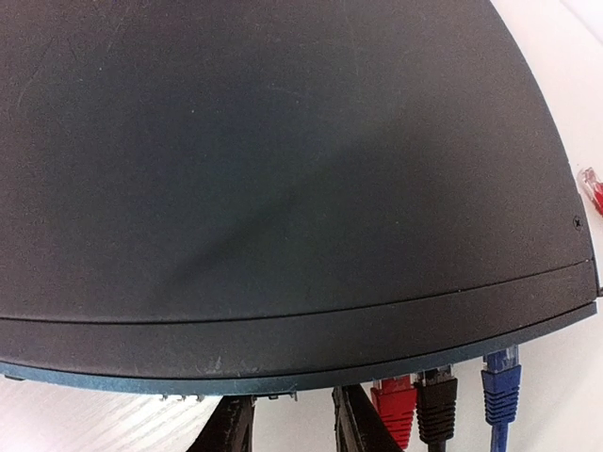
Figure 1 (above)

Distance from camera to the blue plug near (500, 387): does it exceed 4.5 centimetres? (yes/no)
yes
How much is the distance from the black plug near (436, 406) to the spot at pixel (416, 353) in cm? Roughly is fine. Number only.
3
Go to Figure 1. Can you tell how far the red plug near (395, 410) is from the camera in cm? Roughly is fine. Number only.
9
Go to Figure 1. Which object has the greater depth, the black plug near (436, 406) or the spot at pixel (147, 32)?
spot at pixel (147, 32)
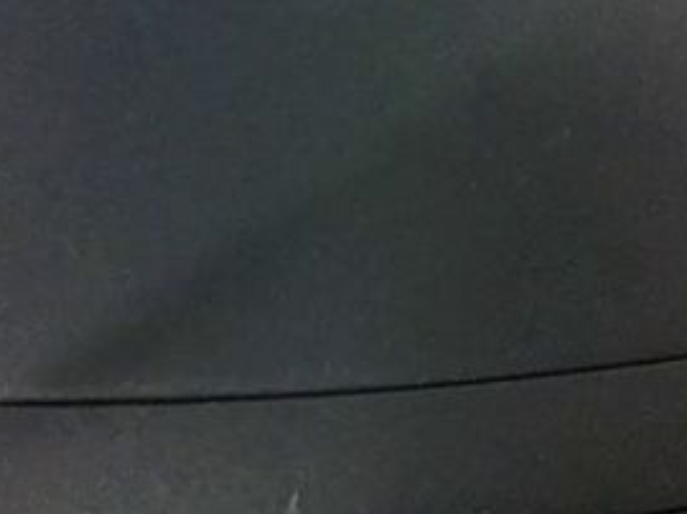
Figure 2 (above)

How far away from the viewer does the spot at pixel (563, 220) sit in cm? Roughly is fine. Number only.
9
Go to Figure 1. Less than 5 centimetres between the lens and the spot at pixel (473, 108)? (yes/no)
no
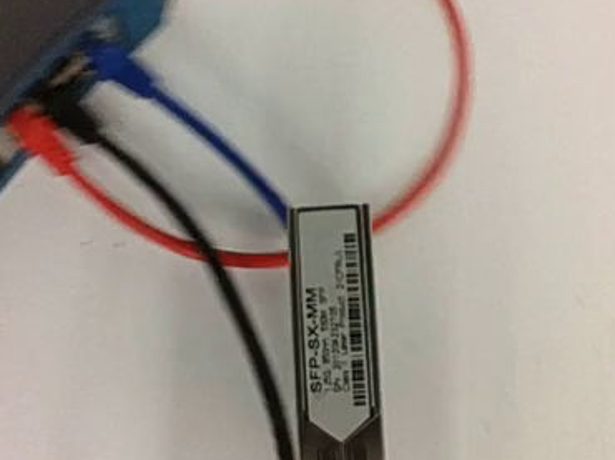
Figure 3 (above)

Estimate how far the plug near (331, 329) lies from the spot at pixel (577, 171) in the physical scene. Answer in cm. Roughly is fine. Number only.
19
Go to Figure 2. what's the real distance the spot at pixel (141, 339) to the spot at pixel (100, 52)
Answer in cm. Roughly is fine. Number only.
3
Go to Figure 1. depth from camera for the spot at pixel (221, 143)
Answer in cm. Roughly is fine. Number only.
9
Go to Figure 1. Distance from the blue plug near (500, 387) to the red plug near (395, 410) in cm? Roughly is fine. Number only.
4
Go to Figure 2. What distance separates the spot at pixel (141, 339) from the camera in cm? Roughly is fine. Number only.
9
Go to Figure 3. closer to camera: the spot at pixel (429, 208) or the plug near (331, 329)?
plug near (331, 329)
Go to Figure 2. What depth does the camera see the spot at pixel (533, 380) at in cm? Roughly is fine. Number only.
9
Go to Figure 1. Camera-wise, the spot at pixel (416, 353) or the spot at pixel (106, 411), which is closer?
spot at pixel (416, 353)
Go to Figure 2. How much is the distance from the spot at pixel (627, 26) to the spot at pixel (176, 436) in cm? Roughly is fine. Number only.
7
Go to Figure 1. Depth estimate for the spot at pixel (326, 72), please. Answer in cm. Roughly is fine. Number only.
10
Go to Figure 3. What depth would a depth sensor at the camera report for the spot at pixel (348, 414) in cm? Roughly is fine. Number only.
10
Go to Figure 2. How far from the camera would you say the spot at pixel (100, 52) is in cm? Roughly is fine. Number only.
9
